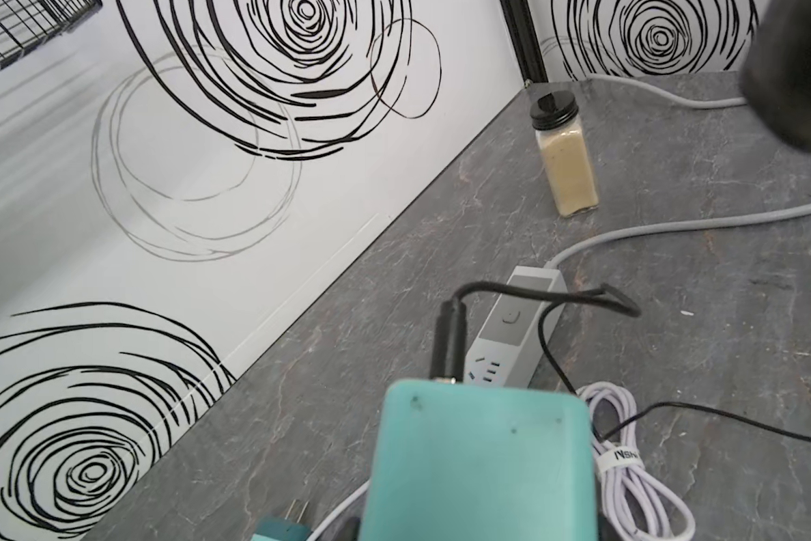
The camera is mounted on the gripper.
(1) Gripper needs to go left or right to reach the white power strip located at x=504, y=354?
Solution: right
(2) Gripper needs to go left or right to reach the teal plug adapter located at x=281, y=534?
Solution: left
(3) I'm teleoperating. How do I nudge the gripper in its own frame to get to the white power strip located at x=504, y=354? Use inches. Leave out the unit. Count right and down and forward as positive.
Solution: (1.0, 4.7, 8.3)
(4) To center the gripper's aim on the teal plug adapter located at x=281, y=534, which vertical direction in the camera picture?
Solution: down
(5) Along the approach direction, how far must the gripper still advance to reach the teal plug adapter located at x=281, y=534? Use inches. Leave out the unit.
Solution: 5.5
